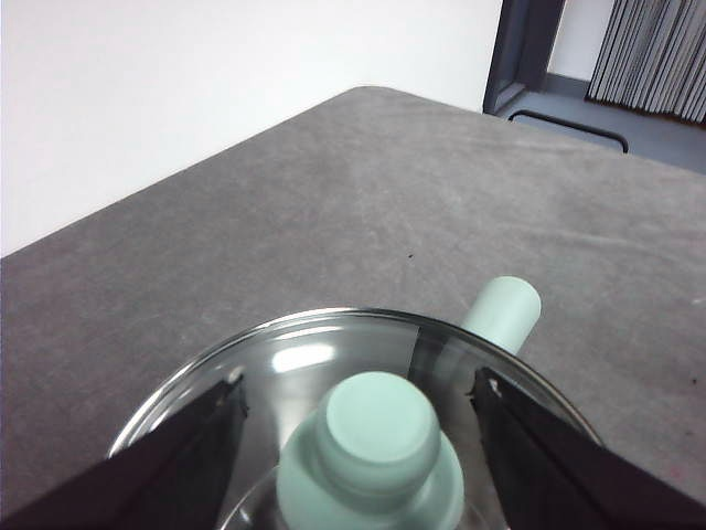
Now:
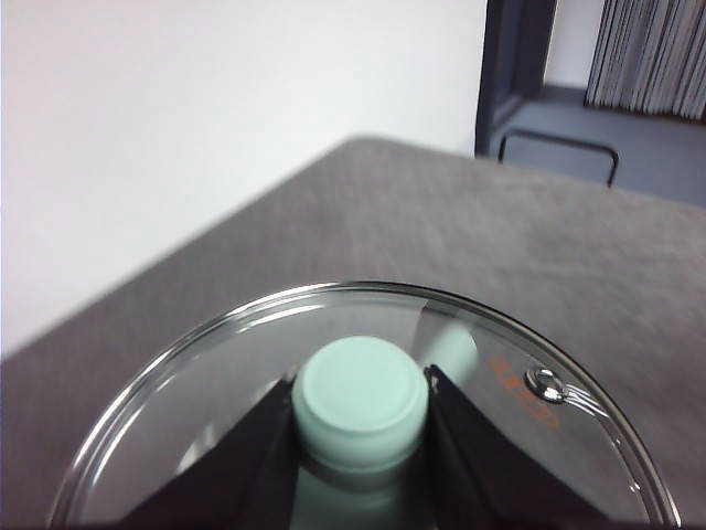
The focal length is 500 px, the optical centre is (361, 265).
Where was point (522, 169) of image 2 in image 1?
[547, 133]
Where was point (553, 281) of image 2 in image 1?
[589, 251]
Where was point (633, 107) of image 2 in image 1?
[635, 106]
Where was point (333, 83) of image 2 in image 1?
[344, 19]
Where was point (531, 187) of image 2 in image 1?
[558, 152]
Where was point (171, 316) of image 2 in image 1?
[138, 258]
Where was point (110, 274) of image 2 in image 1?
[68, 205]
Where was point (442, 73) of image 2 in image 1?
[458, 34]
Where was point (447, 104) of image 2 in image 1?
[459, 70]
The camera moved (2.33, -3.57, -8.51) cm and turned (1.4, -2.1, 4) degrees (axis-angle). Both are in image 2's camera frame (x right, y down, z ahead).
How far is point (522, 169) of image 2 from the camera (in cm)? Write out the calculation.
In image 1: (547, 133)
Lens distortion: small
Without the rotation = (547, 133) rotated by (-1.4, 2.1, -4) degrees = (557, 131)
Shift in y = 131 - 169 = -38 px
Pixels from centre = 131 - 265 = -134 px
Depth = (focal length * move down - pixels from centre * move ahead) / shift = (500 * (-3.57) - (-134) * (-8.51)) / (-38) = (-1785 - 1140.34) / (-38) = -2925.34 / (-38) = 77.0 cm
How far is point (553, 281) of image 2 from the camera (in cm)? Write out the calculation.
In image 1: (589, 251)
Lens distortion: small
Without the rotation = (589, 251) rotated by (-1.4, 2.1, -4) degrees = (610, 246)
Shift in x = 610 - 553 = 57 px
Pixels from centre = 610 - 361 = 249 px
Depth = (focal length * move right - pixels from centre * move ahead) / shift = (500 * 2.33 - 249 * (-8.51)) / 57 = (1165 - (-2118.99)) / 57 = 3283.99 / 57 = 57.6 cm
